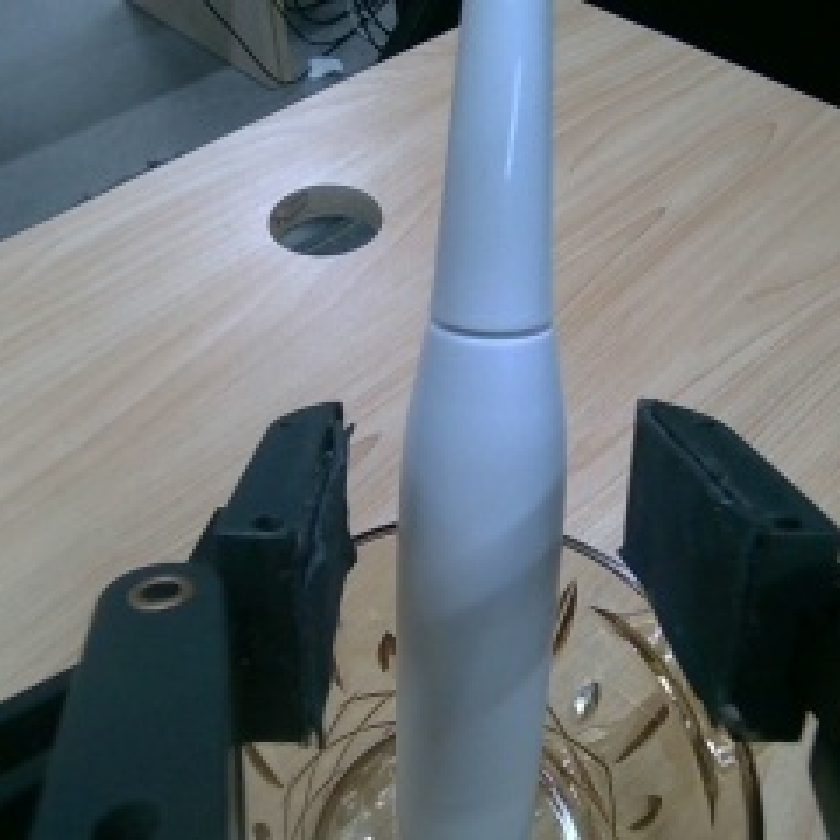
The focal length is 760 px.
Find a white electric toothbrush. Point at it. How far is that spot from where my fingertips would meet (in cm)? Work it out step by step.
Where the fingertips would meet: at (474, 470), depth ≈ 11.4 cm
White electric toothbrush: at (484, 435), depth ≈ 8.5 cm
Forward = object depth - fingertip depth = 8.5 - 11.4 = -2.9 cm
Right of the fingertips ≈ -0.1 cm
Down from the fingertips ≈ -0.6 cm
Distance = √(forward² + right² + down²) = √((-2.9)² + (-0.1)² + (-0.6)²) = 3.0 cm
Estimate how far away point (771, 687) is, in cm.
7.4
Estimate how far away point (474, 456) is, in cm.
8.6
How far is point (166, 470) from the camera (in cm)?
25.1
